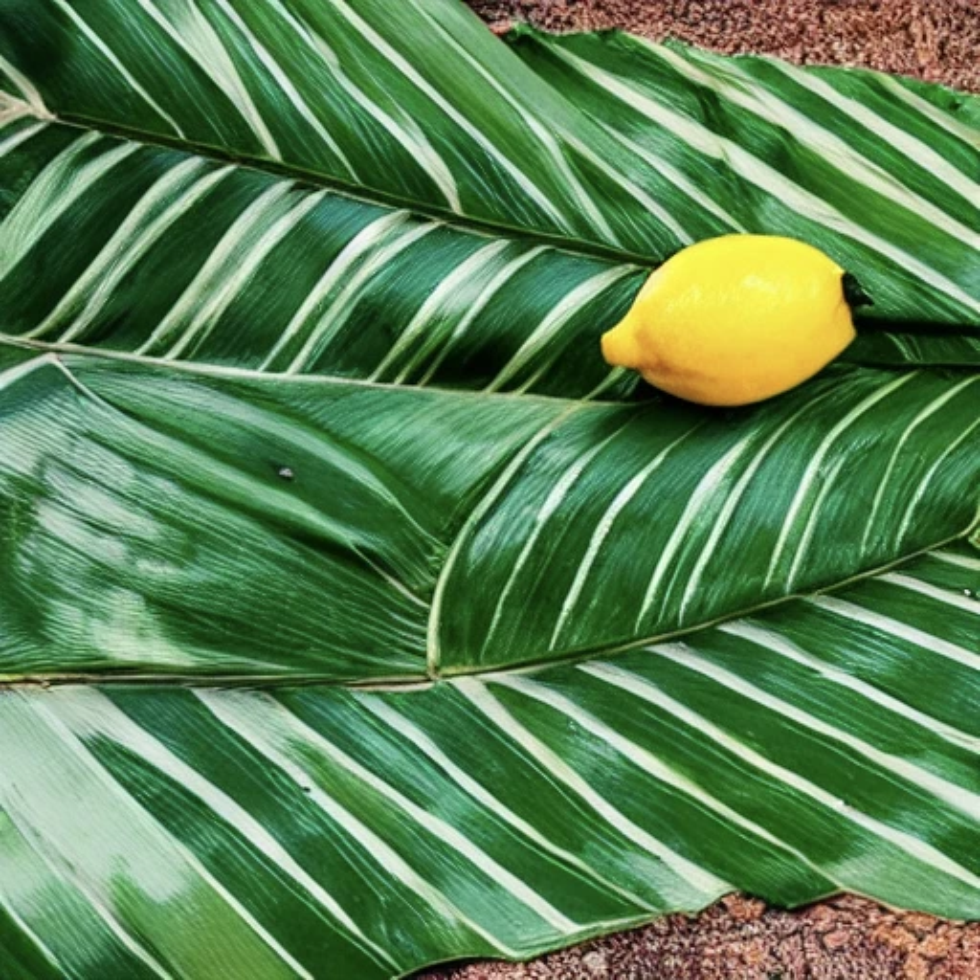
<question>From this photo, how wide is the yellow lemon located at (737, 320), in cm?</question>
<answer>About 5.7 centimeters.</answer>
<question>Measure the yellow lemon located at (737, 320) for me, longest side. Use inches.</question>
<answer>About 3.5 inches.</answer>
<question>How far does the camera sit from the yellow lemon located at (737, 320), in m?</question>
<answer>About 0.624 meters.</answer>
